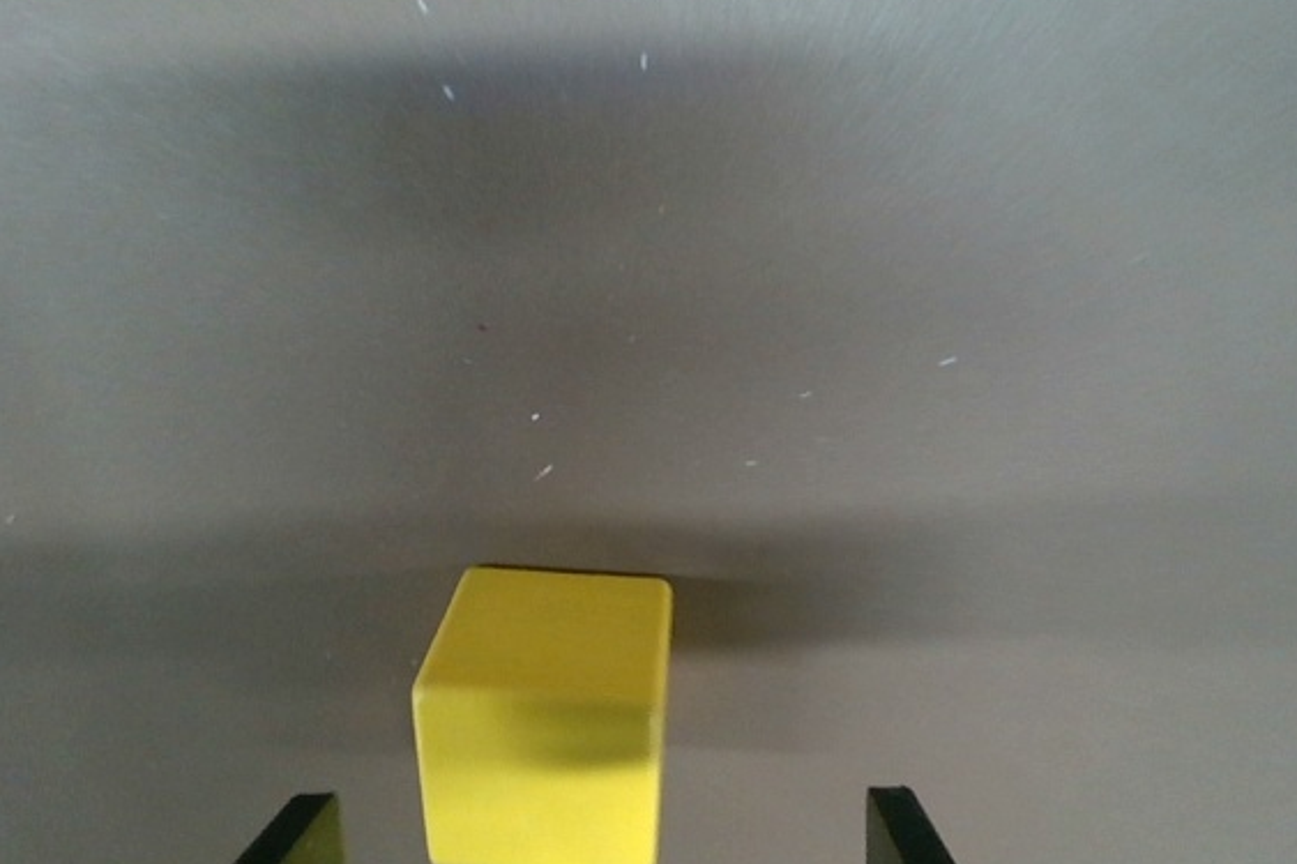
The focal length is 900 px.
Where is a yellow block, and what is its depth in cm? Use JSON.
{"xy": [537, 690], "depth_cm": 18.3}
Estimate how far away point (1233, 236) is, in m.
0.180
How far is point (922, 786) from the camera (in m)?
0.245
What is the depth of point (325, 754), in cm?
25.0
